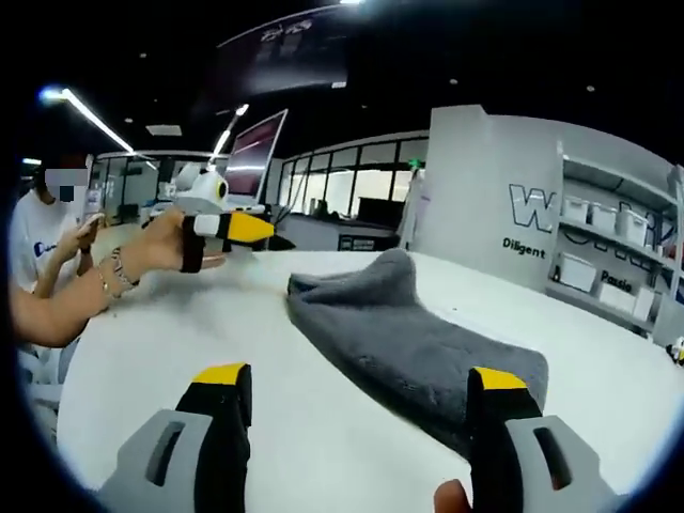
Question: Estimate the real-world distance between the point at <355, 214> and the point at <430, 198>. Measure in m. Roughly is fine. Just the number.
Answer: 2.18

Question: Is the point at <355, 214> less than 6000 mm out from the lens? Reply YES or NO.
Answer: YES

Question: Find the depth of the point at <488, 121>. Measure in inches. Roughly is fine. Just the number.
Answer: 80

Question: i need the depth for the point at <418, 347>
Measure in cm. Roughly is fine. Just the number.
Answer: 22

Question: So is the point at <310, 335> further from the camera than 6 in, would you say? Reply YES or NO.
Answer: YES

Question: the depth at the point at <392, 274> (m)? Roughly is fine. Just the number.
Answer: 0.30

